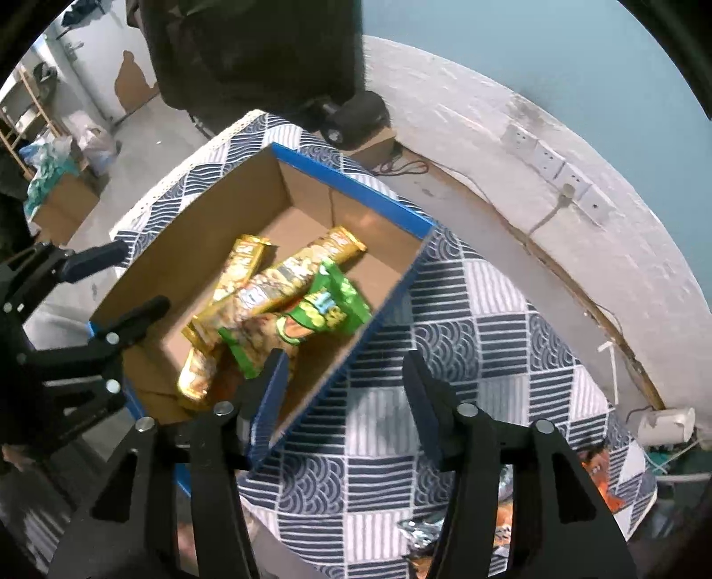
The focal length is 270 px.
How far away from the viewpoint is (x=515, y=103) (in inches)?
17.92

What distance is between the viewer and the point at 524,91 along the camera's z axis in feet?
1.34

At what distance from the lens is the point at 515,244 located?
751 mm

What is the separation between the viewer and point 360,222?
1.005 ft

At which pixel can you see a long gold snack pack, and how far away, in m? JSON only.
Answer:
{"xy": [285, 281], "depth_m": 0.288}

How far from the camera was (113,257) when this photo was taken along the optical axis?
0.465ft

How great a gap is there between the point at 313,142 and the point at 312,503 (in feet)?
1.67

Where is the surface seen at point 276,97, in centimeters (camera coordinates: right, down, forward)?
(-19.3, -53.8, 62.4)

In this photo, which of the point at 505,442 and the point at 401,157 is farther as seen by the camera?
the point at 401,157

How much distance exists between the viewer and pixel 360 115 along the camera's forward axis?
2.403 ft

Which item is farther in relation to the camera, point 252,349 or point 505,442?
point 252,349

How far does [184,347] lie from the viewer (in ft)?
0.99

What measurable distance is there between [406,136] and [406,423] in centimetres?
89.0

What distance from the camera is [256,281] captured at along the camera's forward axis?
281 mm

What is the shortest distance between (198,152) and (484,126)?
0.70 meters

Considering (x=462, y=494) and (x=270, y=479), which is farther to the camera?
(x=270, y=479)

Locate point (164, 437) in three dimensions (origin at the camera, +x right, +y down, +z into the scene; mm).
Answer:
(-58, 48, 64)

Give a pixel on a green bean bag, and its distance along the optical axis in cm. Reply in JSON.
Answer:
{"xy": [321, 312], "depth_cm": 23.7}

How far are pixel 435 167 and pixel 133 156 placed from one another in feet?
5.40
